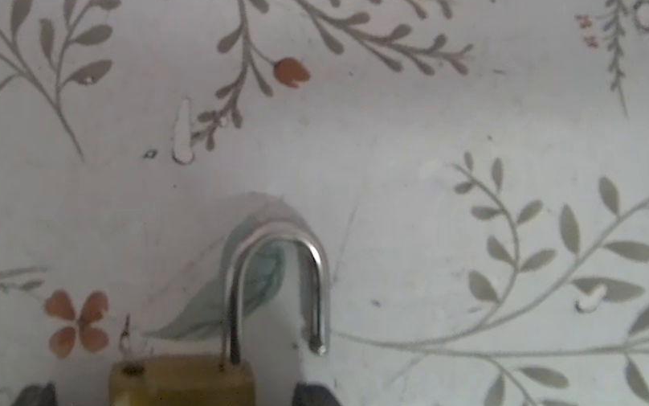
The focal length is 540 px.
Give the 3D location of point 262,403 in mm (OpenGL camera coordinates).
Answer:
(-13, -34, -107)

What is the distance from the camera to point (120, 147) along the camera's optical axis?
0.092 meters

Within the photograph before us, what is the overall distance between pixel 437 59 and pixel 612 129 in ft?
0.118

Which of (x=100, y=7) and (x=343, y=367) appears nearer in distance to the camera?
(x=100, y=7)

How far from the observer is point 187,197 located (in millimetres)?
97

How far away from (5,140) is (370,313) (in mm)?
74

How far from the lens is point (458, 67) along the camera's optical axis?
0.357 ft

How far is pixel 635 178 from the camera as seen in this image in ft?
0.401

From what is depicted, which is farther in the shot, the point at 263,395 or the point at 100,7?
the point at 263,395

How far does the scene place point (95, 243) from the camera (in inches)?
3.68

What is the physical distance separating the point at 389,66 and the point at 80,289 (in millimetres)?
69

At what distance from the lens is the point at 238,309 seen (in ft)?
0.336

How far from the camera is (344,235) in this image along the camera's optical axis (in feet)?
0.352

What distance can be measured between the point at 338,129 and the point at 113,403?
0.060 m

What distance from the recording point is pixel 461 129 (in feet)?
0.363

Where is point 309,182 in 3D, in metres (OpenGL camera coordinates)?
(-0.004, 0.004, -0.104)

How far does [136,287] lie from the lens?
0.318 feet

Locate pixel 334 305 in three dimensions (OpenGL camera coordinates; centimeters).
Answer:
(0.0, -1.7, -10.9)

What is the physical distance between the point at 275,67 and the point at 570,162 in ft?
0.192

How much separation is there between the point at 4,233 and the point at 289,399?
0.060m
